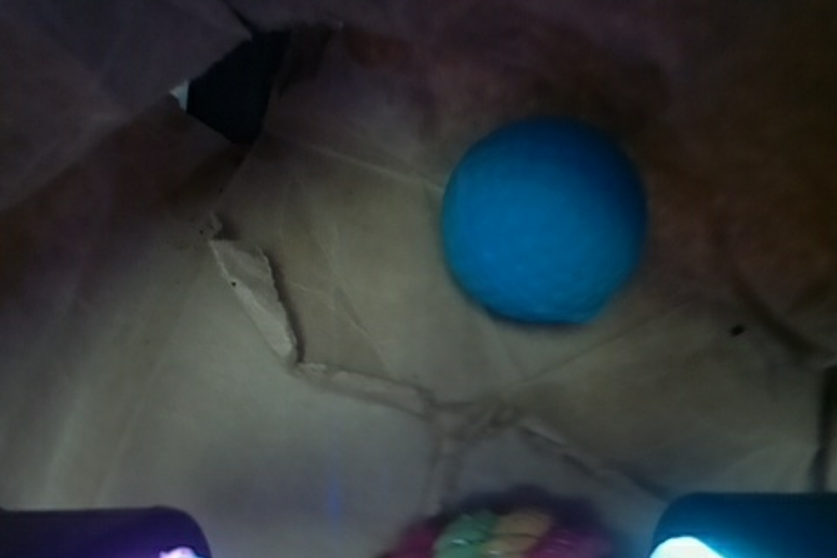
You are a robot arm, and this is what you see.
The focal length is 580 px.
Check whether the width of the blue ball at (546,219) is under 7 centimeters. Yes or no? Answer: Yes.
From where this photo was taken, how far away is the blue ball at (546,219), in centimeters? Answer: Approximately 10.4 centimeters.
